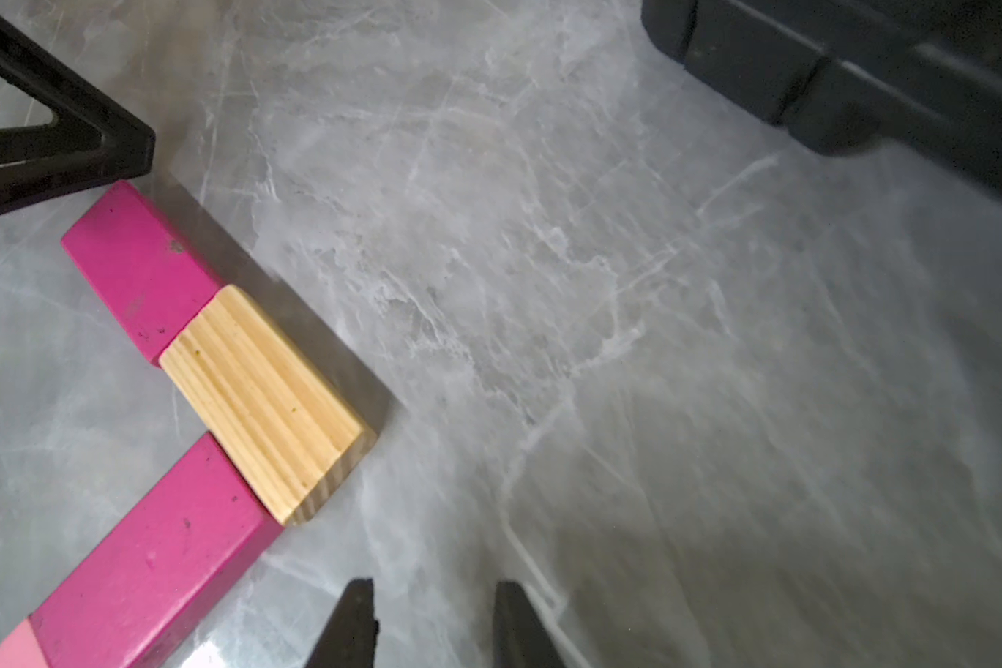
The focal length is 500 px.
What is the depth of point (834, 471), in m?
0.111
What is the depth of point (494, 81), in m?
0.164
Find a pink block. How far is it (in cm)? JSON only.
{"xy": [137, 260], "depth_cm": 15.2}
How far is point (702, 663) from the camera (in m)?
0.105
